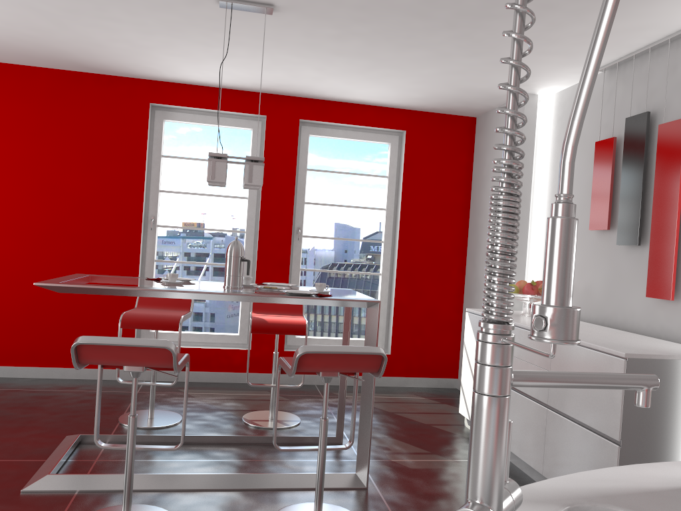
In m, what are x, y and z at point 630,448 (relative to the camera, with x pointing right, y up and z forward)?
(1.31, -0.87, 2.66)

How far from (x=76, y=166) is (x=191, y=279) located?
2.15m

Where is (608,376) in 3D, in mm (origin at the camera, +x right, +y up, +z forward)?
(305, -138, 672)

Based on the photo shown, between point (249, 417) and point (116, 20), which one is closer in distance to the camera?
point (116, 20)

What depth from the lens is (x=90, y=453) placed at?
3.36 m

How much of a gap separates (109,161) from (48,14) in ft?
4.96

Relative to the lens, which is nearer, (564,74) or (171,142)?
(564,74)

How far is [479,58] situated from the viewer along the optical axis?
13.1ft

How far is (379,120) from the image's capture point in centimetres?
546

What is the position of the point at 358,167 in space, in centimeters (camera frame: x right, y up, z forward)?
(17, 83, 556)

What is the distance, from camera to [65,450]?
324cm

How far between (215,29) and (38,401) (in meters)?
2.92

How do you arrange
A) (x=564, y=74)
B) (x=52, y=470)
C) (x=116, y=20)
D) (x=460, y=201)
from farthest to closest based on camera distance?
(x=460, y=201) → (x=564, y=74) → (x=116, y=20) → (x=52, y=470)

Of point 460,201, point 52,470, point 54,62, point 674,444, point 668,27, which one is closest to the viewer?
point 674,444

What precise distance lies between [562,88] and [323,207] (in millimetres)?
2268

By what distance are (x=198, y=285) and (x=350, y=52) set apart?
1.91 meters

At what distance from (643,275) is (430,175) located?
95.0 inches

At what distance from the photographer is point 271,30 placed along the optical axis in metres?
3.72

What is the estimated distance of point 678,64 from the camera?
3375 millimetres

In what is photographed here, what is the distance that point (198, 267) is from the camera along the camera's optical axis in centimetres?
532

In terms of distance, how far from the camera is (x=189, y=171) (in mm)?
5282

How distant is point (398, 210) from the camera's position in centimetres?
560
